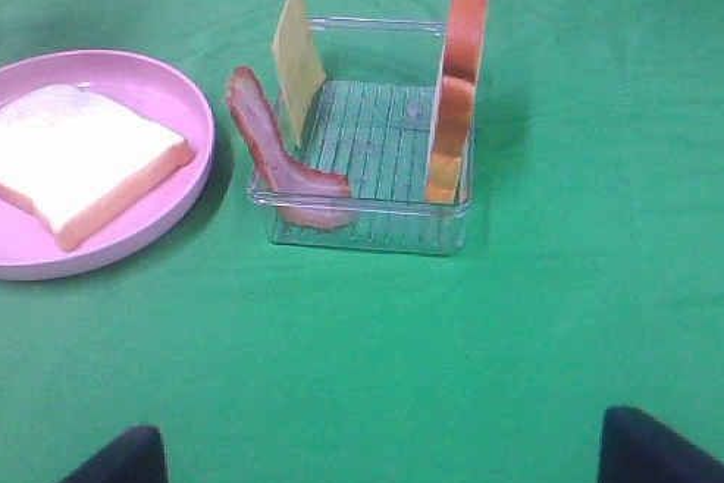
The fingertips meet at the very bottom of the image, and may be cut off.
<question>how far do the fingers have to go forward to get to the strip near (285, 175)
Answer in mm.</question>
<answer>347 mm</answer>
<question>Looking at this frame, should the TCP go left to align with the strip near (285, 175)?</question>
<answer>yes</answer>
